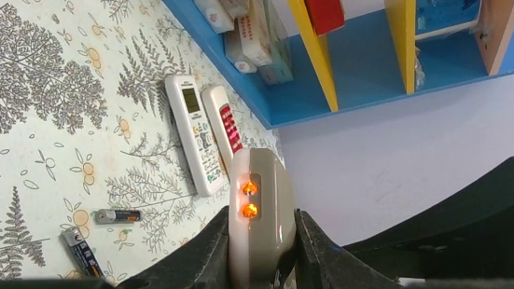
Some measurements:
A ruler laid along the slim white remote control at (201,151) would read about 12.7cm.
In this image, the depth of the battery at (105,216) is roughly 25.8cm.
Measured in 3D, the distance from the battery at (105,216) to the slim white remote control at (201,151) is 14.6cm.
